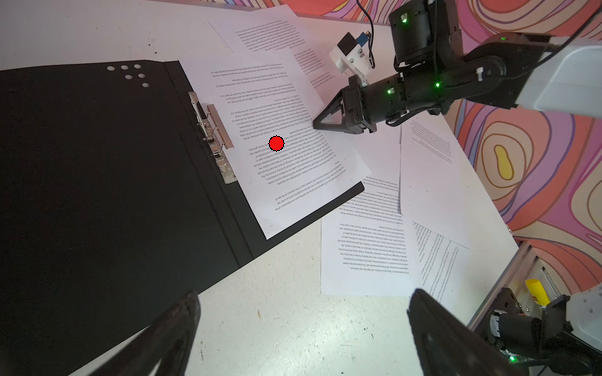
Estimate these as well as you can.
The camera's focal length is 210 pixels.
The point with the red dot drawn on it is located eleven inches from the end effector's fingertips.
